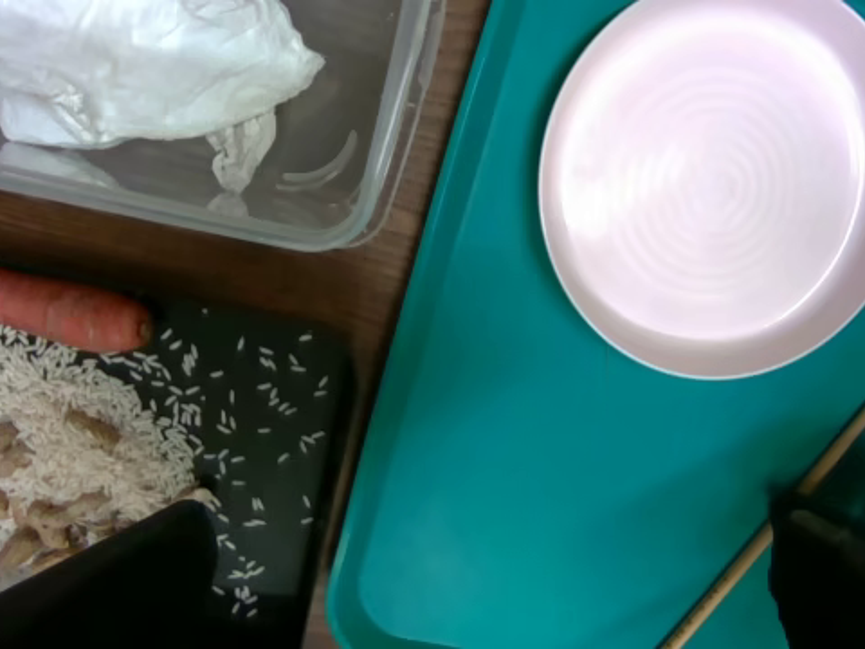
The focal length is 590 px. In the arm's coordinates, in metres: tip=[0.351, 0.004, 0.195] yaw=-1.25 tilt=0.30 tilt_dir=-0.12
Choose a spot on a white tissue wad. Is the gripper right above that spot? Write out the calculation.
White tissue wad: pixel (100, 73)
Spot straight below the gripper: (440, 322)
Error right in the picture ≈ -0.128 m
Error up in the picture ≈ 0.104 m
Picture right, in the arm's axes = (cos(yaw), sin(yaw)) = (cos(-1.25), sin(-1.25)) = (0.315, -0.949)
Picture up, in the arm's axes = (-sin(yaw), cos(yaw)) = (0.949, 0.315)
Move = error right · picture right + error up · picture up = -0.128 · (0.315, -0.949) + 0.104 · (0.949, 0.315) = (0.058, 0.154) m
Target = tip + move = (0.351, 0.004) + (0.058, 0.154) = (0.409, 0.158) m
Length of the move = √(0.058² + 0.154²) = 0.165 m
Lined up (within 0.02 m)? 0.165 ≥ 0.02, so no
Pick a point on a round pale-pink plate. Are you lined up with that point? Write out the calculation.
Round pale-pink plate: pixel (728, 179)
Spot straight below the gripper: (440, 322)
Error right in the picture ≈ 0.143 m
Error up in the picture ≈ 0.071 m
Picture right, in the arm's axes = (cos(yaw), sin(yaw)) = (cos(-1.25), sin(-1.25)) = (0.315, -0.949)
Picture up, in the arm's axes = (-sin(yaw), cos(yaw)) = (0.949, 0.315)
Move = error right · picture right + error up · picture up = 0.143 · (0.315, -0.949) + 0.071 · (0.949, 0.315) = (0.112, -0.113) m
Target = tip + move = (0.351, 0.004) + (0.112, -0.113) = (0.463, -0.109) m
Length of the move = √(0.112² + (-0.113)²) = 0.159 m
Lined up (within 0.02 m)? 0.159 ≥ 0.02, so no
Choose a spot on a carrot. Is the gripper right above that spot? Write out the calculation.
Carrot: pixel (80, 316)
Spot straight below the gripper: (440, 322)
Error right in the picture ≈ -0.152 m
Error up in the picture ≈ 0.009 m
Picture right, in the arm's axes = (cos(yaw), sin(yaw)) = (cos(-1.25), sin(-1.25)) = (0.315, -0.949)
Picture up, in the arm's axes = (-sin(yaw), cos(yaw)) = (0.949, 0.315)
Move = error right · picture right + error up · picture up = -0.152 · (0.315, -0.949) + 0.009 · (0.949, 0.315) = (-0.039, 0.147) m
Target = tip + move = (0.351, 0.004) + (-0.039, 0.147) = (0.312, 0.151) m
Length of the move = √((-0.039)² + 0.147²) = 0.152 m
Lined up (within 0.02 m)? 0.152 ≥ 0.02, so no
